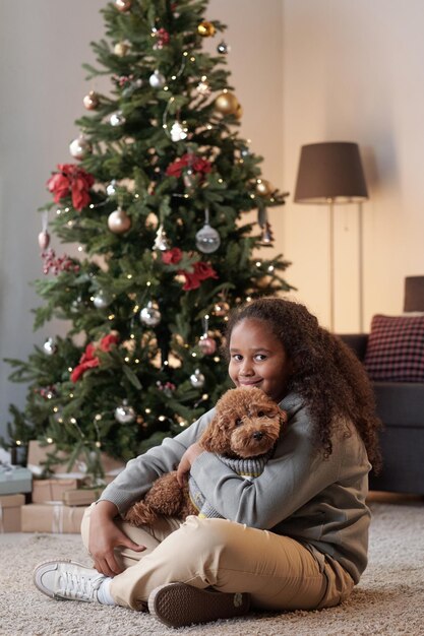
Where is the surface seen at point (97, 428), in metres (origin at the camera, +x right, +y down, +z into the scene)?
(-0.40, 0.38, 3.53)

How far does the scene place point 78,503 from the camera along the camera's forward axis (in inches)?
136

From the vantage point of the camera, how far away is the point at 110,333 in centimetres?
354

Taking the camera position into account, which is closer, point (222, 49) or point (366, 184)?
point (222, 49)

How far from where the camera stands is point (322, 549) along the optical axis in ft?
6.91

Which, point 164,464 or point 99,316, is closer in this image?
point 164,464

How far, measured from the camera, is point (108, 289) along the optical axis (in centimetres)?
351

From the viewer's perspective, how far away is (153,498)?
218cm

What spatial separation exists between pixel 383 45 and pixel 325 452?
13.1ft

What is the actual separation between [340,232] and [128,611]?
3917mm

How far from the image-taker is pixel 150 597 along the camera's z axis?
6.43 feet

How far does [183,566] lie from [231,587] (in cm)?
12

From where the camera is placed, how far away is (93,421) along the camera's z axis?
3564mm

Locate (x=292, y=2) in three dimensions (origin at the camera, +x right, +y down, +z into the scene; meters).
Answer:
(0.47, -1.85, 5.94)

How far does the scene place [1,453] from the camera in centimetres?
418

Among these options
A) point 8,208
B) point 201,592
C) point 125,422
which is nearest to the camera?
point 201,592

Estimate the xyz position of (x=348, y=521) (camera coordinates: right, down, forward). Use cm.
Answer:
(29, 43, 213)

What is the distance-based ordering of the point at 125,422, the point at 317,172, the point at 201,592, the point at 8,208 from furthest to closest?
the point at 317,172 → the point at 8,208 → the point at 125,422 → the point at 201,592

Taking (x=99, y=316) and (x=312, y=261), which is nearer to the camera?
(x=99, y=316)

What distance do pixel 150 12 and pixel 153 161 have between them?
0.53 m

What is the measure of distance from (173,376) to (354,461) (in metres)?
1.61

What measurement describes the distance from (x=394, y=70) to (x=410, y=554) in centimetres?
329

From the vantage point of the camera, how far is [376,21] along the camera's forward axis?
219 inches
